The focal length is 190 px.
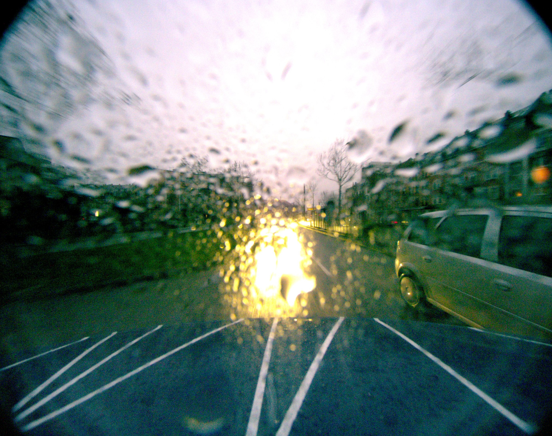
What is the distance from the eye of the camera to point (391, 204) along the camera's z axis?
2539 inches

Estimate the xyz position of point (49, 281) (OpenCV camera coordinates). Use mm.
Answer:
(-5144, 1377, 4383)

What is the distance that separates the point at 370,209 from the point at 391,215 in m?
53.2

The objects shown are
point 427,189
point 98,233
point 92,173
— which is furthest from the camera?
point 427,189

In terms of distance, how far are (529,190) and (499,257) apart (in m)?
43.5

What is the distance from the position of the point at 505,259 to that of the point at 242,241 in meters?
11.8

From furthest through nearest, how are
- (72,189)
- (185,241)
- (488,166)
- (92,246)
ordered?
(488,166) → (72,189) → (185,241) → (92,246)

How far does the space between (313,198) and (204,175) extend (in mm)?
21106

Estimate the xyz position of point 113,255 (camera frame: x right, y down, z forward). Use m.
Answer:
(-6.26, 1.33, 7.41)

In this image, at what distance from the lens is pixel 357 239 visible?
1207cm

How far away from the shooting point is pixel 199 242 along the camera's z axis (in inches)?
473

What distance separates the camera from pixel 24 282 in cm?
411

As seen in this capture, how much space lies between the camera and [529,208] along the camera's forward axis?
92.5 feet

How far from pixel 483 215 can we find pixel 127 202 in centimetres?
5699

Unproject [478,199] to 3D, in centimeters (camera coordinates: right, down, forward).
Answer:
(3769, -379, 3629)

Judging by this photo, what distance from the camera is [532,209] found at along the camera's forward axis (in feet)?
92.6

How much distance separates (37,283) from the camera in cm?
426

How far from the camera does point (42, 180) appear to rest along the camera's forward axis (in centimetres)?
1179

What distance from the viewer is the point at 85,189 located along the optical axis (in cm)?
1835

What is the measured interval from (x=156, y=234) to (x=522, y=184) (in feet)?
164

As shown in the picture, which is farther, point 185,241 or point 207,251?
point 185,241

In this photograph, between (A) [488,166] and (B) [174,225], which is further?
(A) [488,166]

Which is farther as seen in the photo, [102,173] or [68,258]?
[102,173]
